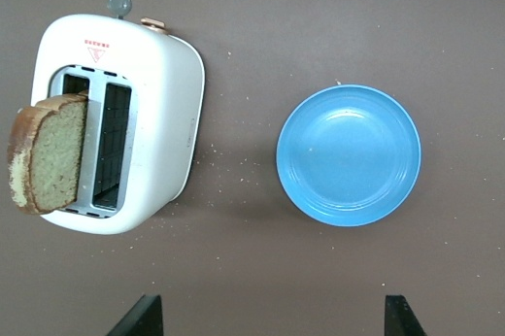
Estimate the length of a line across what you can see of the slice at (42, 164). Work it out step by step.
Actual size ~ 10.3 cm
Edges: (37, 213), (51, 97)
Size in the image = sqrt((51 - 37)**2 + (213 - 97)**2) = 117 px
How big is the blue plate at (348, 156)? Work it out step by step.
Actual size ~ 19.7 cm
Edges: (277, 155), (420, 155)
Size in the image = 420 - 277 = 143 px
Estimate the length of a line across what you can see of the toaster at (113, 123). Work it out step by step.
Actual size ~ 21.6 cm
Edges: (100, 233), (126, 21)
Size in the image = sqrt((126 - 100)**2 + (233 - 21)**2) = 214 px
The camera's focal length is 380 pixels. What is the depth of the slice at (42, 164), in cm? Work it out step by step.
Depth = focal length * actual size / size in the image = 380 * 10.3 / 117 = 33.5 cm
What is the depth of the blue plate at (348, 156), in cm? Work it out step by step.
Depth = focal length * actual size / size in the image = 380 * 19.7 / 143 = 52.3 cm
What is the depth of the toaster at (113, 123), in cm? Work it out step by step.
Depth = focal length * actual size / size in the image = 380 * 21.6 / 214 = 38.4 cm
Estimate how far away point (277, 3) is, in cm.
50.2
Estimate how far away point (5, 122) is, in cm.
52.6
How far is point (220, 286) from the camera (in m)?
0.576
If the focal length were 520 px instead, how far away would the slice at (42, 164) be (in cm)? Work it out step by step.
Depth = focal length * actual size / size in the image = 520 * 10.3 / 117 = 45.8 cm
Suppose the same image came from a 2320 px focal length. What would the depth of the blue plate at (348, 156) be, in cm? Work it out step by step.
Depth = focal length * actual size / size in the image = 2320 * 19.7 / 143 = 319.6 cm
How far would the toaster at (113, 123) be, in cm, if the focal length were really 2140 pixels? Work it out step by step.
Depth = focal length * actual size / size in the image = 2140 * 21.6 / 214 = 216.0 cm
